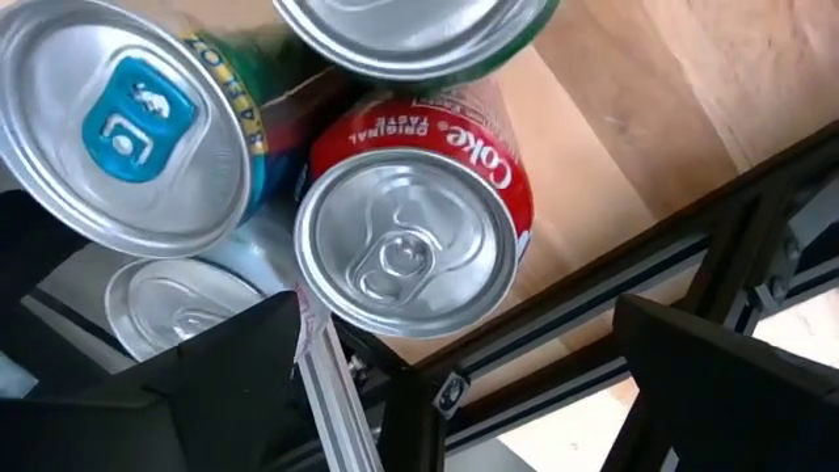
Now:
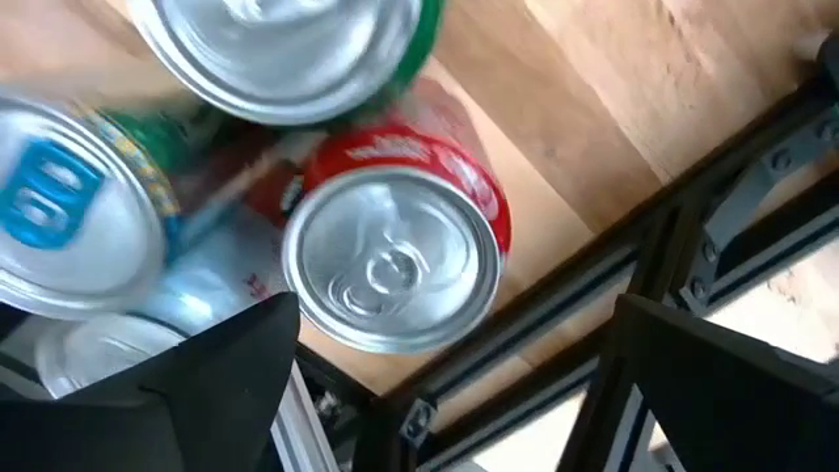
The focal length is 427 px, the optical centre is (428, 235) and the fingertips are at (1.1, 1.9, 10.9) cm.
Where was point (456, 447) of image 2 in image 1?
[485, 423]
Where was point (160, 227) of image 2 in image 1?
[250, 166]
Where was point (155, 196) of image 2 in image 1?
[248, 131]
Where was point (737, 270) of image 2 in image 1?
[820, 267]
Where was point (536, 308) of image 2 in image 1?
[588, 290]
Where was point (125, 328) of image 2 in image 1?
[194, 273]
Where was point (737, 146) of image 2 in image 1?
[835, 137]
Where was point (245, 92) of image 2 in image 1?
[348, 39]
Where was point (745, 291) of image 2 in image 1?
[824, 290]
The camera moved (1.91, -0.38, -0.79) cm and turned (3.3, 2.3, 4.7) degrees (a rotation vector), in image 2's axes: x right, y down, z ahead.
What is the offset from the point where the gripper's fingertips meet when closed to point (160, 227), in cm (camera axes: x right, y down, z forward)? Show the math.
Same point in image 1: (250, 166)
Lens distortion: small
With the camera's turn undone = (250, 166) rotated by (-3.3, -2.3, -4.7) degrees = (227, 206)
Disparity in x = 227 - 160 = 67 px
Pixels from centre = 227 - 428 = -201 px
Depth = (focal length * move right - pixels from centre * move ahead) / disparity = (427 * 1.91 - (-201) * (-0.79)) / 67 = (815.57 - 158.79) / 67 = 656.78 / 67 = 9.8 cm
Right of the camera = (x - centre x) * depth / focal length = (160 - 428) * 9.8 / 427 = -6.2 cm
Down from the camera = (y - centre y) * depth / focal length = (227 - 235) * 9.8 / 427 = -0.2 cm
From the fingertips = (right, down, depth) - fingertips = (-6.2, -0.2, 9.8) - (1.1, 1.9, 10.9) = (-7.3, -2.1, -1.1) cm
Between the fingers? no
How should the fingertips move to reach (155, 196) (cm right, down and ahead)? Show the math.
Same point in image 1: (248, 131)
Lens distortion: small
With the camera's turn undone = (248, 131) rotated by (-3.3, -2.3, -4.7) degrees = (223, 171)
Disparity in x = 223 - 155 = 68 px
Pixels from centre = 223 - 428 = -205 px
Depth = (focal length * move right - pixels from centre * move ahead) / disparity = (427 * 1.91 - (-205) * (-0.79)) / 68 = (815.57 - 161.95) / 68 = 653.62 / 68 = 9.6 cm
Right of the camera = (x - centre x) * depth / focal length = (155 - 428) * 9.6 / 427 = -6.1 cm
Down from the camera = (y - centre y) * depth / focal length = (196 - 235) * 9.6 / 427 = -0.9 cm
From the fingertips = (right, down, depth) - fingertips = (-6.1, -0.9, 9.6) - (1.1, 1.9, 10.9) = (-7.2, -2.8, -1.3) cm
Between the fingers? no
